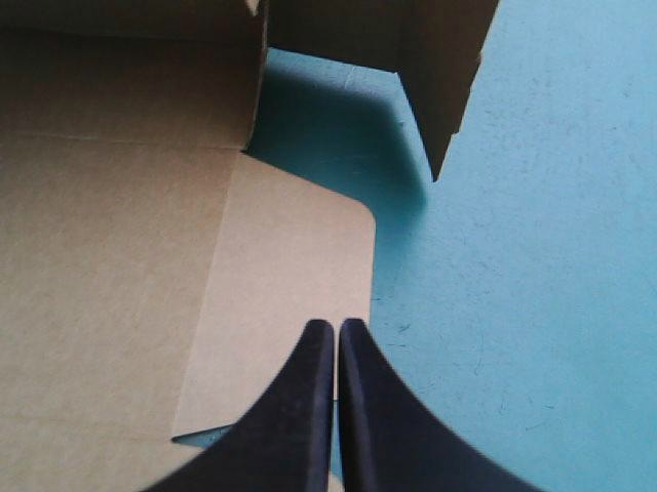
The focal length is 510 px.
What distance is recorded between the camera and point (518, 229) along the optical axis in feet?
1.103

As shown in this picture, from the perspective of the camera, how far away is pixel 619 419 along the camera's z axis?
281mm

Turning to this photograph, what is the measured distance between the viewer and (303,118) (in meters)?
0.374

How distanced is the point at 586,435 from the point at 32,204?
0.351 meters

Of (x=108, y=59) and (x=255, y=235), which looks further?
(x=108, y=59)

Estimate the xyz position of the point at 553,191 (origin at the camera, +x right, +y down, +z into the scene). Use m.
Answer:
(0.157, -0.021, 0.353)

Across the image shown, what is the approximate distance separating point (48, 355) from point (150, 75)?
0.676 ft

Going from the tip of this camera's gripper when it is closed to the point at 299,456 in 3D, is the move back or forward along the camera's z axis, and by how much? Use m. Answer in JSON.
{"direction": "back", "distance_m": 0.055}

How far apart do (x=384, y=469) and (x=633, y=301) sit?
312 mm

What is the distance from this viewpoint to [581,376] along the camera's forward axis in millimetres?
291

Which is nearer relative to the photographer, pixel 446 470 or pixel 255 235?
pixel 446 470

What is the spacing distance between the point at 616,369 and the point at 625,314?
1.45 inches

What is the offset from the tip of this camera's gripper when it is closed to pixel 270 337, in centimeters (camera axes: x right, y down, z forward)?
(-3.4, 3.4, 16.7)

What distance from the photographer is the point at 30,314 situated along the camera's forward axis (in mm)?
288

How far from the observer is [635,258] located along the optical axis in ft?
1.086

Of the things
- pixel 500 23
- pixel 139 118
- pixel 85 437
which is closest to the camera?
pixel 85 437

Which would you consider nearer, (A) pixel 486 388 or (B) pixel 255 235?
(A) pixel 486 388

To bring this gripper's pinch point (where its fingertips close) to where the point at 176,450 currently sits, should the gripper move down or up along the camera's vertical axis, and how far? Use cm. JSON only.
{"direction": "down", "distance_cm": 8.3}

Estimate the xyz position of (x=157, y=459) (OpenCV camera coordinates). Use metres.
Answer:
(-0.085, 0.119, 0.255)

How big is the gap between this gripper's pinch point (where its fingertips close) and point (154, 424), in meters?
0.182

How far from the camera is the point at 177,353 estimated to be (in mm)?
282

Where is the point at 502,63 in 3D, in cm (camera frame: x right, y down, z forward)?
(14.1, -12.9, 41.2)

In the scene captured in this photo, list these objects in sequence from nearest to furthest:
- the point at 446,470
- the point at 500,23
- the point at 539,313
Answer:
the point at 446,470 → the point at 539,313 → the point at 500,23

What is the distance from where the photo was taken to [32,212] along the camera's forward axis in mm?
319

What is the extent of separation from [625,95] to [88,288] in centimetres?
41.2

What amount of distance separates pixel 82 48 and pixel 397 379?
1.264 ft

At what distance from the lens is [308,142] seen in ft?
1.190
